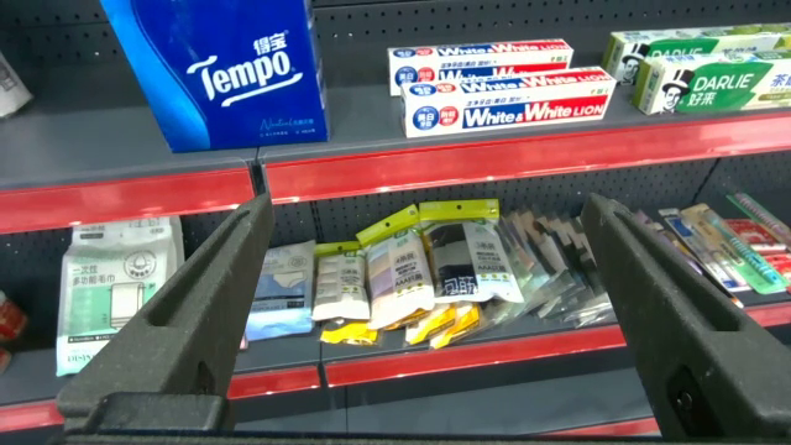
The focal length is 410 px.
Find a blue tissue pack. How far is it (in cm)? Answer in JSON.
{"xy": [224, 55], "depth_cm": 34.7}
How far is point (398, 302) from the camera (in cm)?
68.3
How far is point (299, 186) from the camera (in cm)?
39.7
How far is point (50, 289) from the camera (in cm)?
80.7
